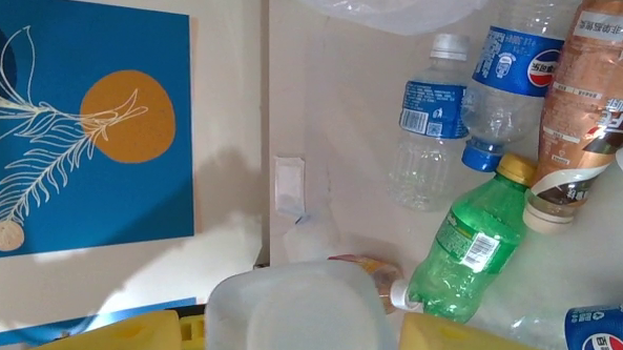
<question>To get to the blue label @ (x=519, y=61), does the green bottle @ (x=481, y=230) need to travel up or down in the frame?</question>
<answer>up</answer>
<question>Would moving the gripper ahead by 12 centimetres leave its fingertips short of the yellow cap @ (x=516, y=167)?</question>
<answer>yes</answer>
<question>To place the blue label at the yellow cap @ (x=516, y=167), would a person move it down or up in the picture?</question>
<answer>down</answer>
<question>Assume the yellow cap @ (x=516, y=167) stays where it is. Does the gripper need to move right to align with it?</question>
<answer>yes</answer>
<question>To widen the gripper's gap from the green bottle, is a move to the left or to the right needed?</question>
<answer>left</answer>
